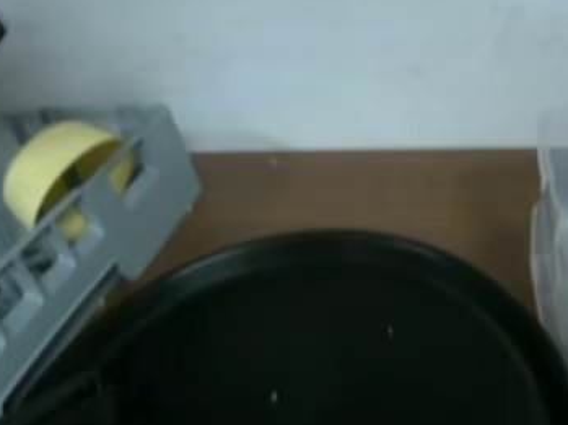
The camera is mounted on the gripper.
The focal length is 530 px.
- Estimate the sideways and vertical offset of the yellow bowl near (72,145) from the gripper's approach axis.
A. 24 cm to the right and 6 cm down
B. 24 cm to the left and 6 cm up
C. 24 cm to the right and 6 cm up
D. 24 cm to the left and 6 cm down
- D. 24 cm to the left and 6 cm down
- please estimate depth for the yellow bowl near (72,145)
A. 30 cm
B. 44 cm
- B. 44 cm
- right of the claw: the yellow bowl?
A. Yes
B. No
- B. No
